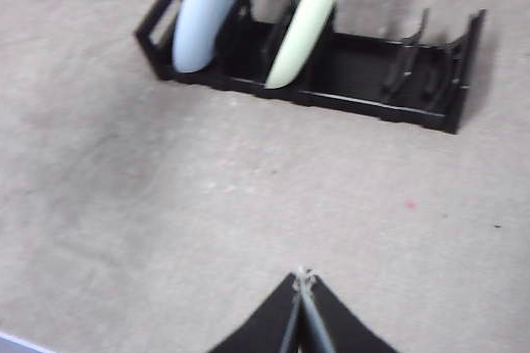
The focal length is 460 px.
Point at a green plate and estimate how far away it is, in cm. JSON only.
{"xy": [308, 17], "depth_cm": 44.1}
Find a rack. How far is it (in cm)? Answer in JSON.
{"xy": [380, 73], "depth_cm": 57.8}
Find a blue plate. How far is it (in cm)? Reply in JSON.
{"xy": [208, 7], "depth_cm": 48.5}
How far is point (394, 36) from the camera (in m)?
0.617
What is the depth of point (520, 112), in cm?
53.6
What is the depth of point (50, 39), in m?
0.687
